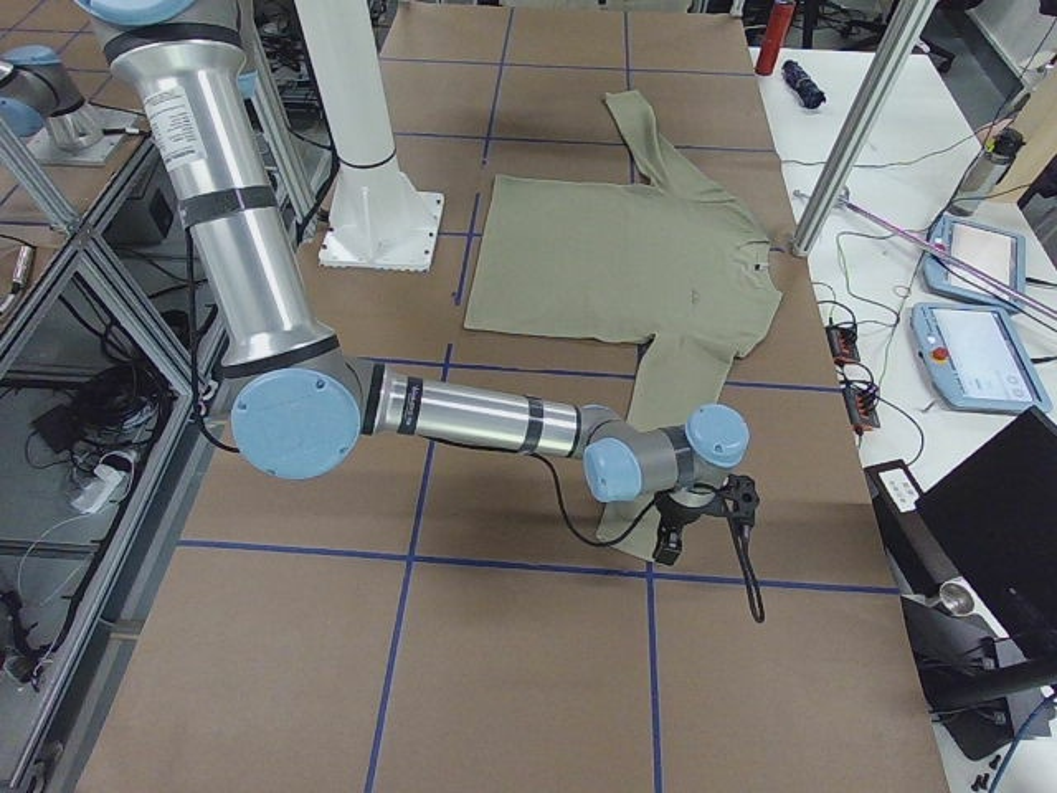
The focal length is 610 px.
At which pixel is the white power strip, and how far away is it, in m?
(91, 498), 1.838 m
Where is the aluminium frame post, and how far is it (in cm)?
(801, 235), 138.4 cm
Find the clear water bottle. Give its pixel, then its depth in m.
(996, 156), 1.562 m
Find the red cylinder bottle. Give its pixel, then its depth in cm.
(777, 27), 198.4 cm
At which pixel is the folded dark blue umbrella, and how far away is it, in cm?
(810, 93), 197.1 cm
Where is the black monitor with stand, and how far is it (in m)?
(973, 560), 0.930 m
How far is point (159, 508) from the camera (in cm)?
196.6
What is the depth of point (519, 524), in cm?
105.9
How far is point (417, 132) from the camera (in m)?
1.720
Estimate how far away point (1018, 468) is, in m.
0.812
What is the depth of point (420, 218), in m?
1.446
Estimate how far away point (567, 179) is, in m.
1.613
